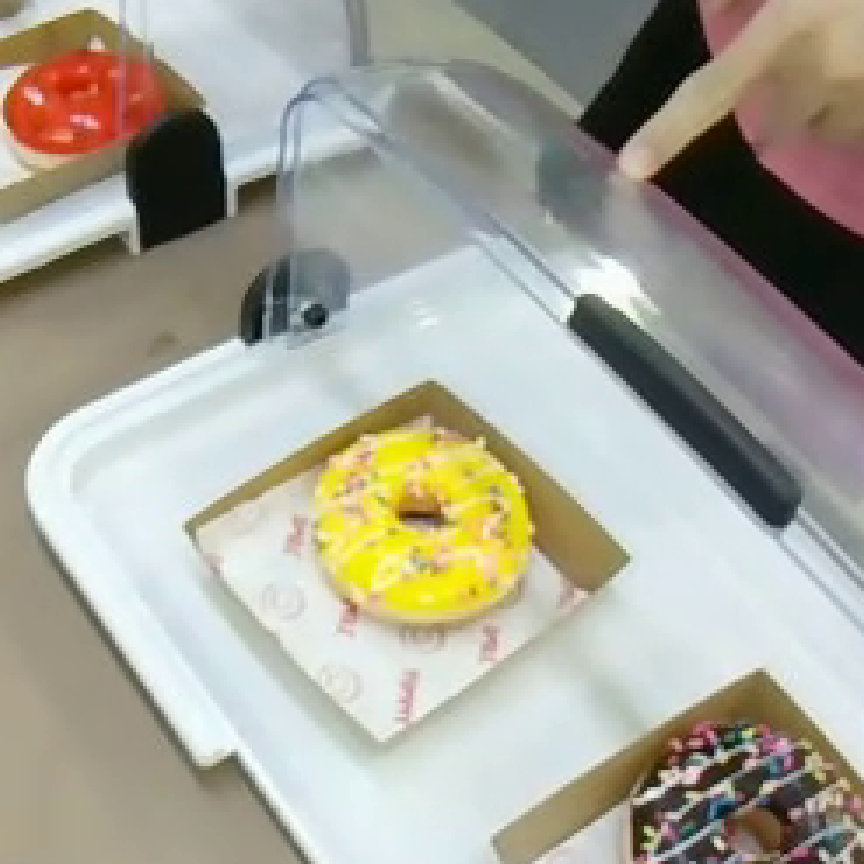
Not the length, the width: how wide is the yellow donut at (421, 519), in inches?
3.6 inches

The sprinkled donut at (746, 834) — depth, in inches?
18.0 inches

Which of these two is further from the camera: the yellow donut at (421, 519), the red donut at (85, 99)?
the red donut

